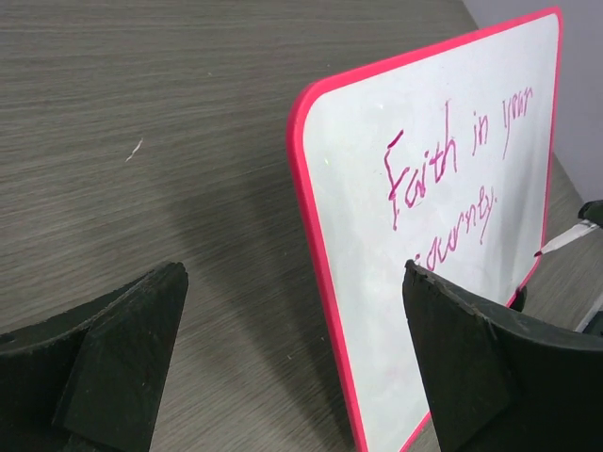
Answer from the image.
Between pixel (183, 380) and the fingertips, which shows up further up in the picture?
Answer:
The fingertips
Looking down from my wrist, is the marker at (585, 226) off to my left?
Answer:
No
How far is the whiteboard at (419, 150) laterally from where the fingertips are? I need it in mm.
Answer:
Right by 73 mm
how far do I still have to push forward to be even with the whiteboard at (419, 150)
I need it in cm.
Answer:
9.2 cm
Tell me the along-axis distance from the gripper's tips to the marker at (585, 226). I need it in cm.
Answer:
9.8 cm
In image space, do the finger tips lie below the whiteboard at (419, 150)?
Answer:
Yes
